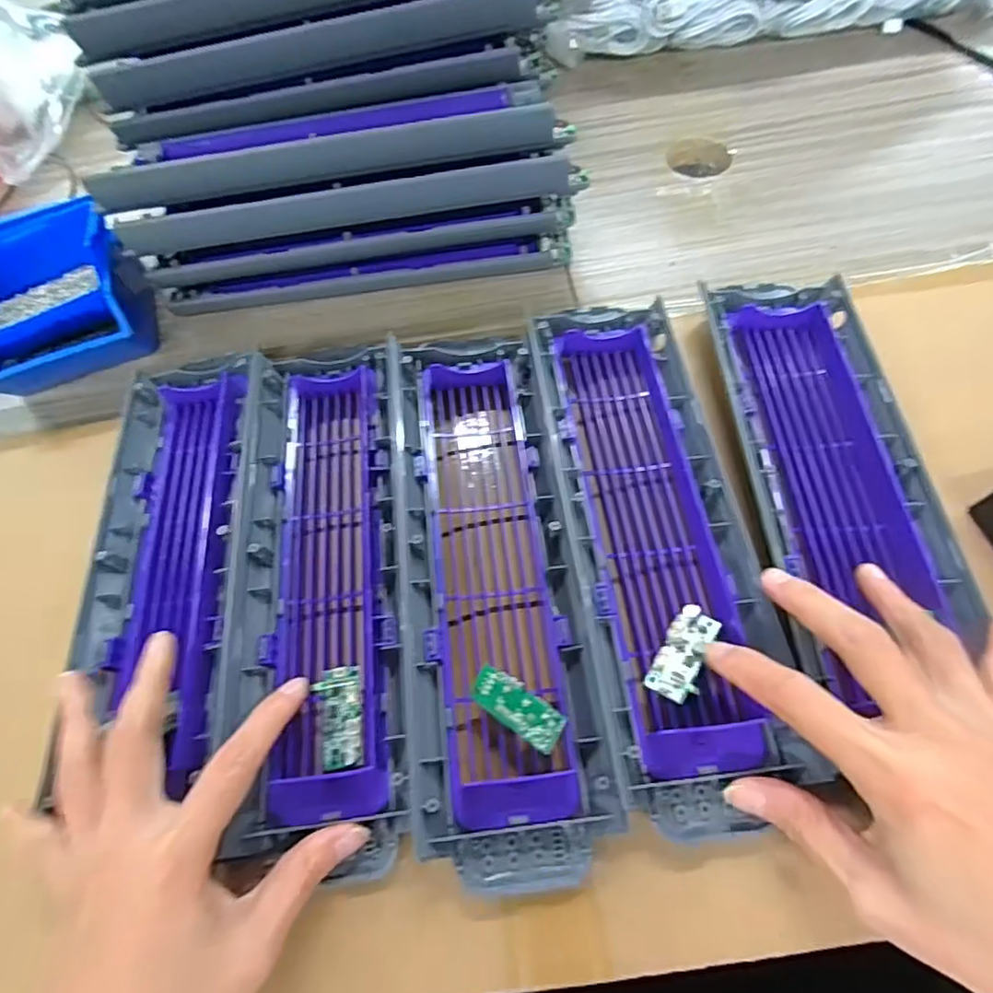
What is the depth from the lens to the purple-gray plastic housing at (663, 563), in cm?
30.0
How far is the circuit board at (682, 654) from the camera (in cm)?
26.4
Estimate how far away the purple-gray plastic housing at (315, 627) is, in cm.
30.6
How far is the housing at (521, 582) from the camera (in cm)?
29.8
